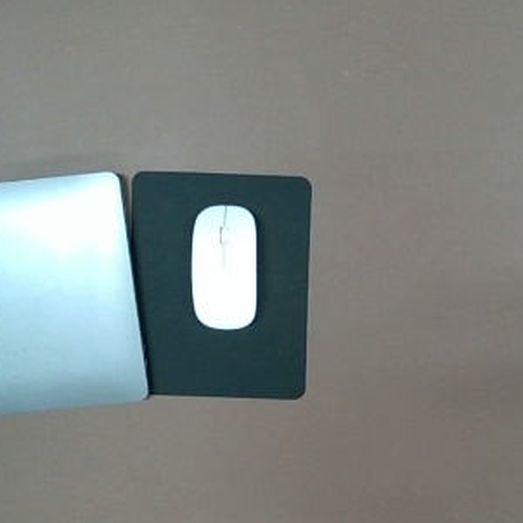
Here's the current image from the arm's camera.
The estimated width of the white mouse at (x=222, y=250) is 5.8 centimetres.
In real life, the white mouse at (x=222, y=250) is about 11.4 centimetres long.
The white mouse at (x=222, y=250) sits 60.9 centimetres from the camera.
